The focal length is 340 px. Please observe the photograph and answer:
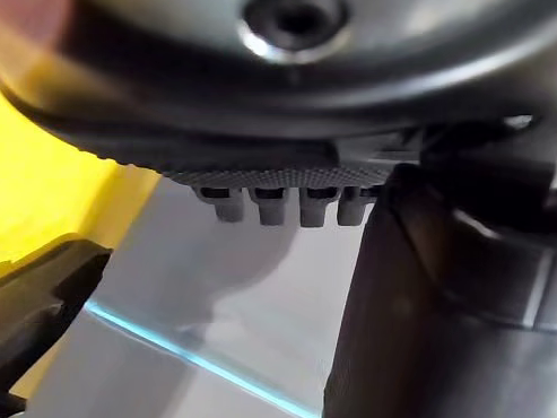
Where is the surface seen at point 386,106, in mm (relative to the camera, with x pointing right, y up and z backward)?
(15, 14, -49)

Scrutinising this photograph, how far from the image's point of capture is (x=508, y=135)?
5.3cm

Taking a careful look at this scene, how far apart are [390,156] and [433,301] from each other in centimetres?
3.0

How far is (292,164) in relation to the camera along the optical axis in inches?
2.74

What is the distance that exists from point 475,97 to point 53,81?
0.061m

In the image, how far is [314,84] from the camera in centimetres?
4.8

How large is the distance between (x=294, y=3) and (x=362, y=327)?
0.052m

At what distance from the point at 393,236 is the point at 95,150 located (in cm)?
5.7

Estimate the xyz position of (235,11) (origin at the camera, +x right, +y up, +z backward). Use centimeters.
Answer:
(-0.5, 2.4, -4.4)

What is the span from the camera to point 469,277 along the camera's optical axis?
0.142 feet

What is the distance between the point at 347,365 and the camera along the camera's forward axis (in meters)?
0.064

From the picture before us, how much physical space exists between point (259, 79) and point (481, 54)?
2.9 centimetres

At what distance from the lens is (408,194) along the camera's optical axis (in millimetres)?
56

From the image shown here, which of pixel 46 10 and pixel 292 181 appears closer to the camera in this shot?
pixel 46 10

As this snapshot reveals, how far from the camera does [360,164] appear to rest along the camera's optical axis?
69 mm

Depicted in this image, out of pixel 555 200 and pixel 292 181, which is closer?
pixel 555 200

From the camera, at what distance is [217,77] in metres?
0.049

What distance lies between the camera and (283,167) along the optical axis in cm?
7.2

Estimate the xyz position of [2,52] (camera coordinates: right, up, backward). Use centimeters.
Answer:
(-4.0, 2.2, -5.3)

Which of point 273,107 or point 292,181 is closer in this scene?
point 273,107
